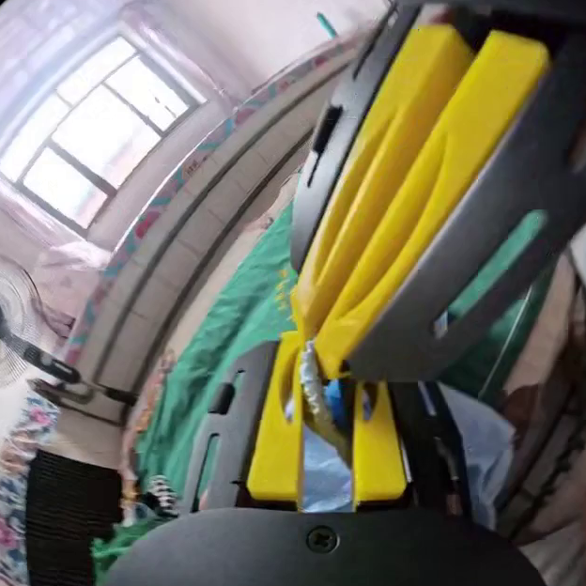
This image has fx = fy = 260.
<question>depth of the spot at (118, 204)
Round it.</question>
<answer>Close to 3.47m.</answer>
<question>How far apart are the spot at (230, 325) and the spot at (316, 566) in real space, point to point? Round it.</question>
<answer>~1.06m</answer>
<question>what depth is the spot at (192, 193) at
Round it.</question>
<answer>Close to 1.83m.</answer>
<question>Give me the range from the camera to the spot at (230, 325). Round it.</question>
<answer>The spot at (230, 325) sits about 1.05m away.</answer>
